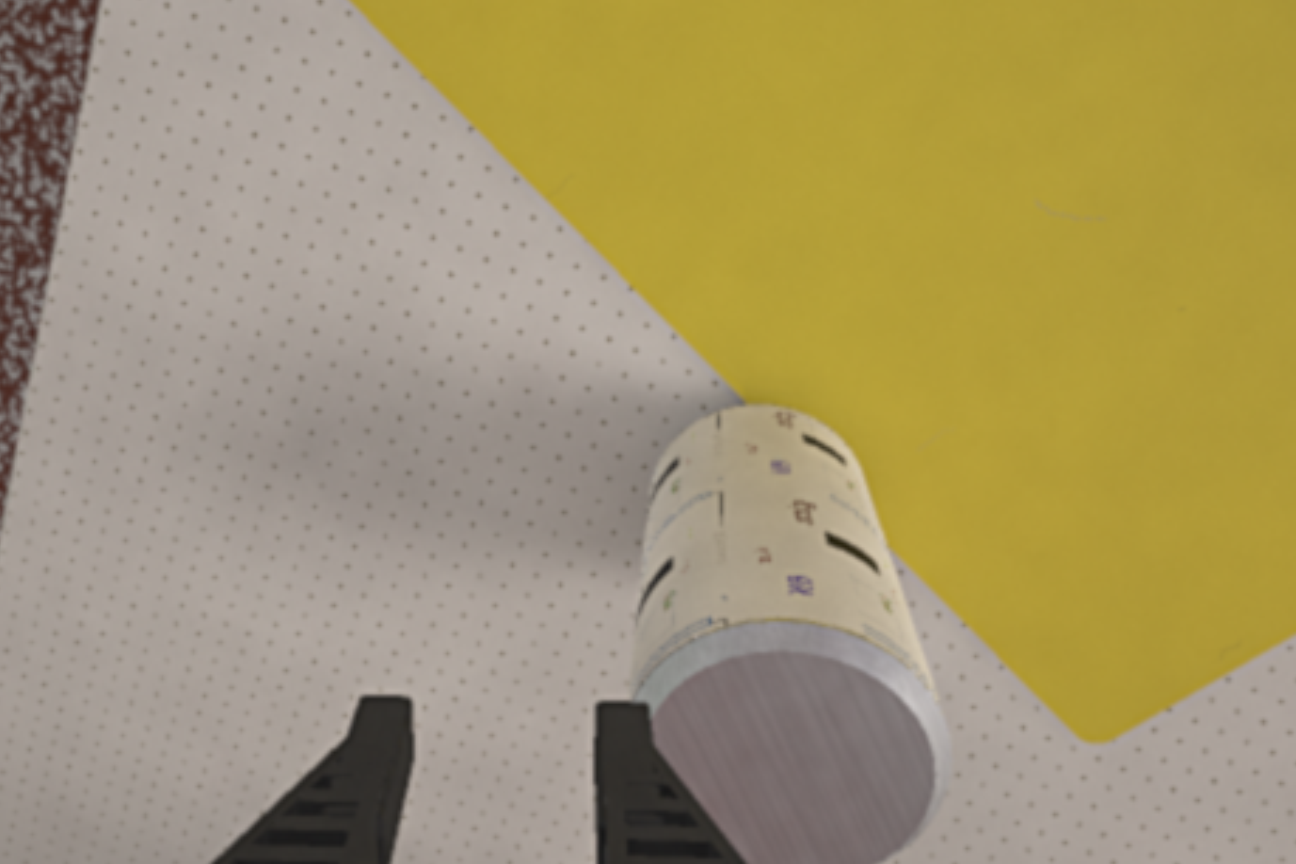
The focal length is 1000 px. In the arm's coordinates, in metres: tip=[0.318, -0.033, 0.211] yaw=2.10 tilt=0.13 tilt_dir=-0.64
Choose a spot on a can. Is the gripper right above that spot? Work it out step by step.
Can: at (783, 648)
Going straight down, the gripper lands at: (596, 397)
Error right in the picture: about 0.048 m
Error up in the picture: about 0.000 m
Picture right, in the arm's axes = (cos(yaw), sin(yaw)) = (cos(2.10), sin(2.10)) = (-0.505, 0.863)
Picture up, in the arm's axes = (-sin(yaw), cos(yaw)) = (-0.863, -0.505)
Move = error right * picture right + error up * picture up = 0.048 * (-0.505, 0.863) + 0.000 * (-0.863, -0.505) = (-0.024, 0.041) m
New position = tip + move = (0.318, -0.033) + (-0.024, 0.041) = (0.294, 0.008) m
Distance to move = sqrt((-0.024)^2 + 0.041^2) = 0.048 m
Lined up (within 0.02 m)? 0.048 >= 0.02, so no
